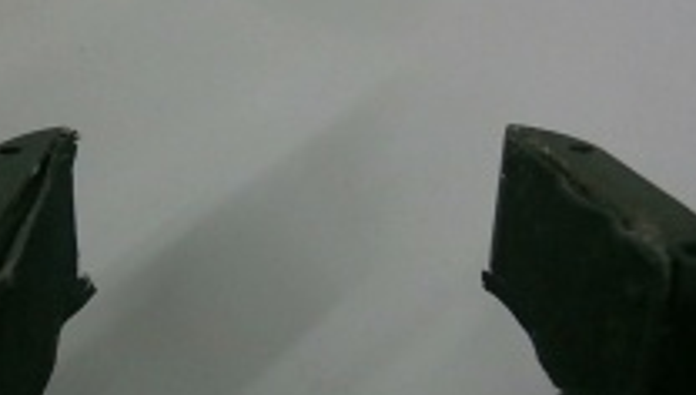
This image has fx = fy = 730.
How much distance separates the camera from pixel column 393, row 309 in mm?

roughly 140 mm

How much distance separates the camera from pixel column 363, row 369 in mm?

roughly 136 mm

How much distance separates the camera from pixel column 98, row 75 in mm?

roughly 136 mm

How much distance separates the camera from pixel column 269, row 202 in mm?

roughly 139 mm

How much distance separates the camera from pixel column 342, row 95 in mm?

roughly 150 mm

